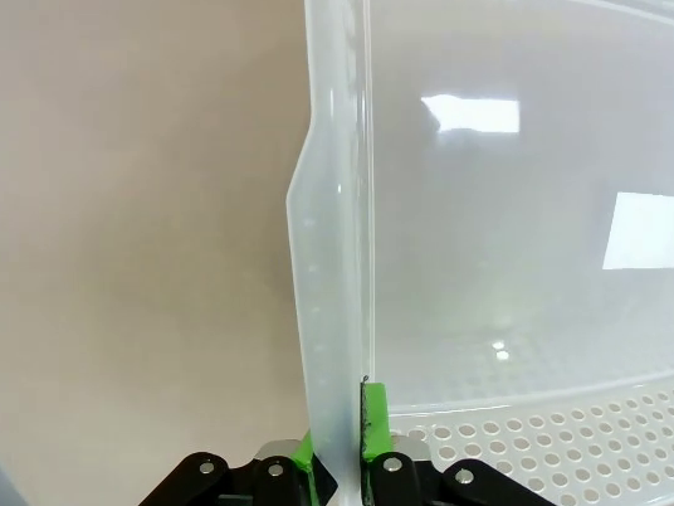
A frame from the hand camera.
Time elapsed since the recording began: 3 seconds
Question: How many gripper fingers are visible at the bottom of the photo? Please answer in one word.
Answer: Two

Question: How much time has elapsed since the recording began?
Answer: 3 seconds

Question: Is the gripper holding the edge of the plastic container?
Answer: Yes, it is.

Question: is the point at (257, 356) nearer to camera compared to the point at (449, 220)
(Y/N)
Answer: N.

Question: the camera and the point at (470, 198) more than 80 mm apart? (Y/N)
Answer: Y.

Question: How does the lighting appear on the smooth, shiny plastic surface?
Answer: Bright, with glare reflections

